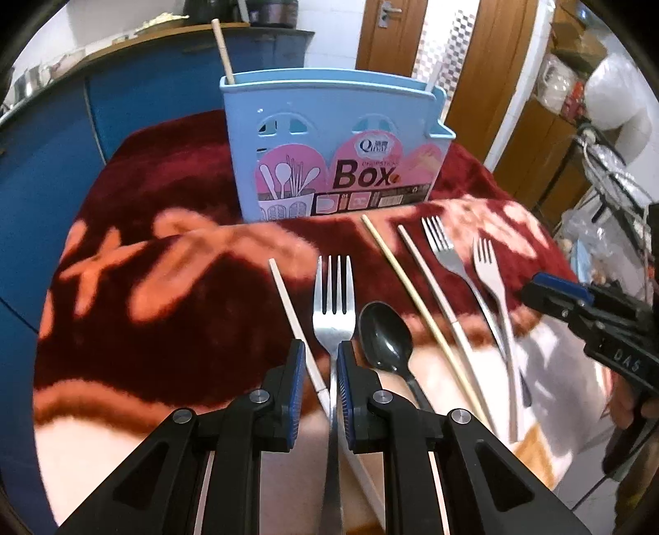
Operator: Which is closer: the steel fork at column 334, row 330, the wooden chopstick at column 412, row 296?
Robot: The steel fork.
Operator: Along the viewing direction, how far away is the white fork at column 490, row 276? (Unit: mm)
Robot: 177mm.
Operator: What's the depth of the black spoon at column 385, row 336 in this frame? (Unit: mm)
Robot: 132mm.
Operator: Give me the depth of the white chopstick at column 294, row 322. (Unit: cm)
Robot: 14.0cm.
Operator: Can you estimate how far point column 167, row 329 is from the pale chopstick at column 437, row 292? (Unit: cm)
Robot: 17.4cm.
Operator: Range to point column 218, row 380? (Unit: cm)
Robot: 12.0cm.
